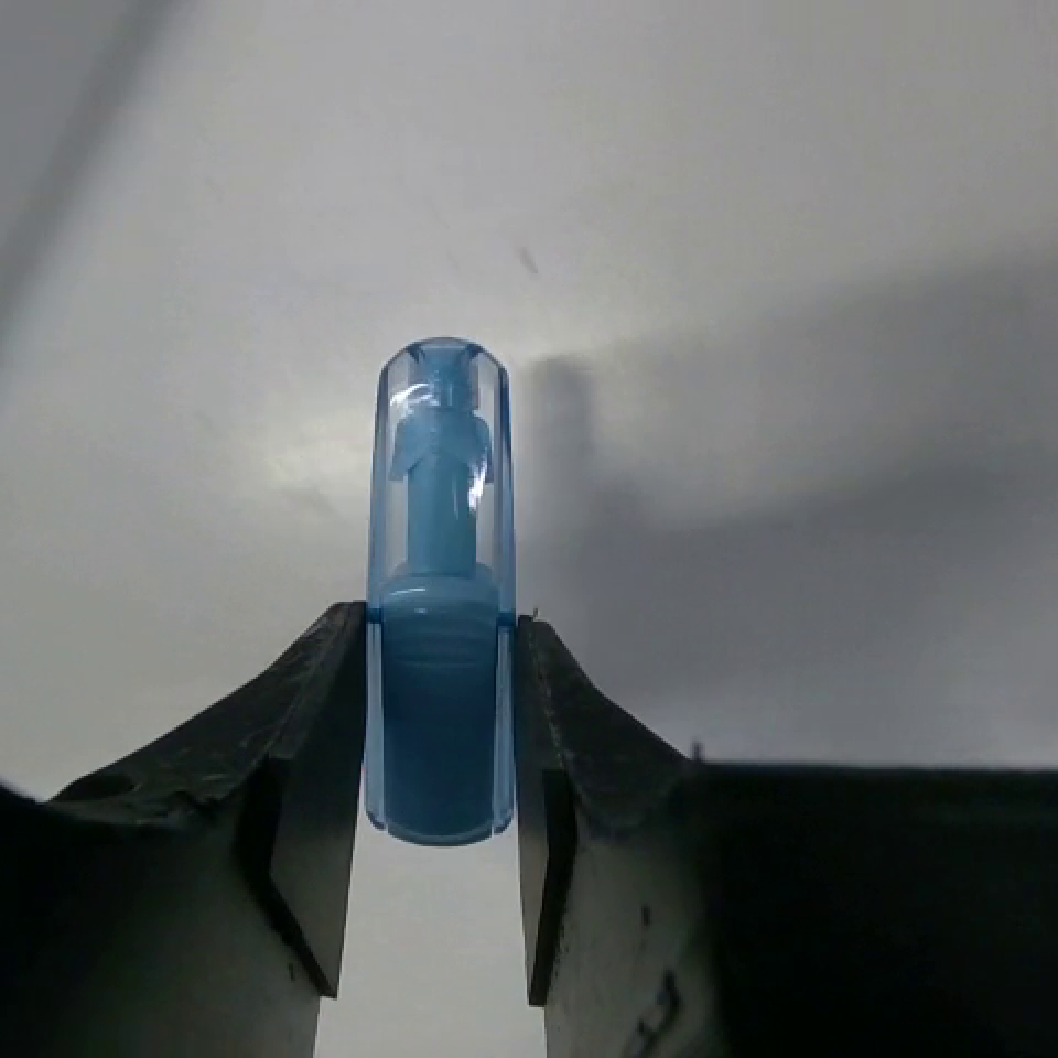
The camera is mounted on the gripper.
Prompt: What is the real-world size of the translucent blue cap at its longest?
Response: approximately 82 mm

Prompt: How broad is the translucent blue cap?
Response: approximately 24 mm

